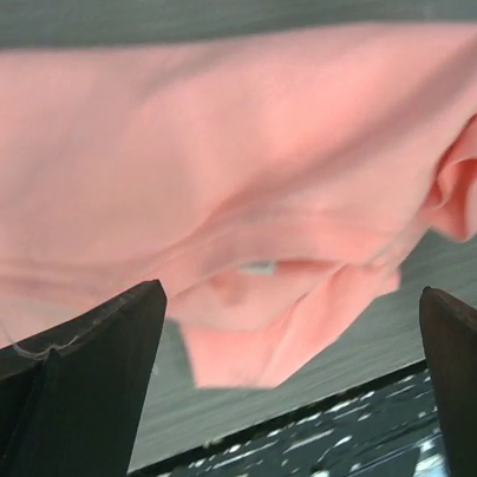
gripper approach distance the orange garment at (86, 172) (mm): 93
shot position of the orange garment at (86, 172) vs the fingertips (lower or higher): higher
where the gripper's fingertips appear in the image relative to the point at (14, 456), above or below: above
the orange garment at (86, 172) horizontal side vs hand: left
